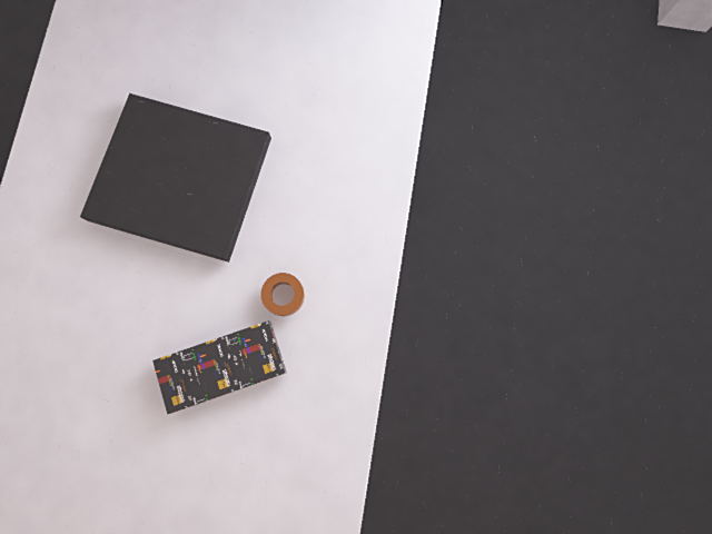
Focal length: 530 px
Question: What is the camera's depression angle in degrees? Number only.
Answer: 80

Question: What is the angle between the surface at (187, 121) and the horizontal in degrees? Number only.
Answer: 0

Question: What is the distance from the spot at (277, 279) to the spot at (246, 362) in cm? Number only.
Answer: 11.5

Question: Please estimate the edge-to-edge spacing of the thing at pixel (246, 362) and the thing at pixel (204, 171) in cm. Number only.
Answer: 9.7

